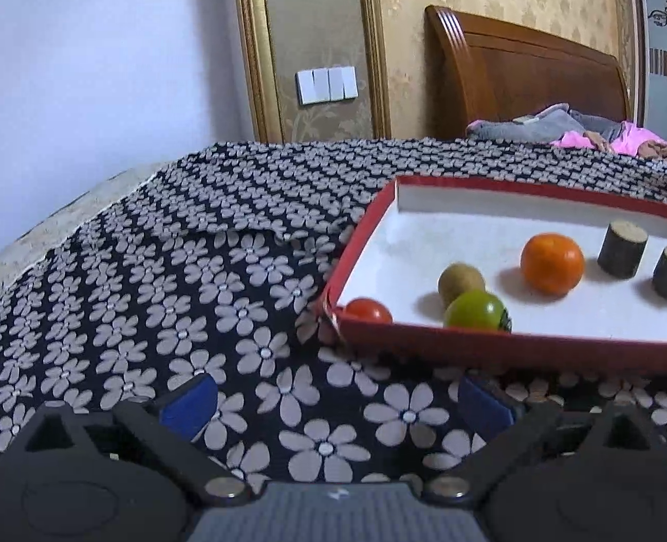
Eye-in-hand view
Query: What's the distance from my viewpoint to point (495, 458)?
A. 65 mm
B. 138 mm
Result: A
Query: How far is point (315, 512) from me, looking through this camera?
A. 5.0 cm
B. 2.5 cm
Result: A
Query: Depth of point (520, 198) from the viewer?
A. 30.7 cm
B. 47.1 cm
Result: A
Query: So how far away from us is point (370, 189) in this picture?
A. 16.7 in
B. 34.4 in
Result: A
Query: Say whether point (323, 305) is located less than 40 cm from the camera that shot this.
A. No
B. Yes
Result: B
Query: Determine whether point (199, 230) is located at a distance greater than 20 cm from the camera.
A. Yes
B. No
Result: A
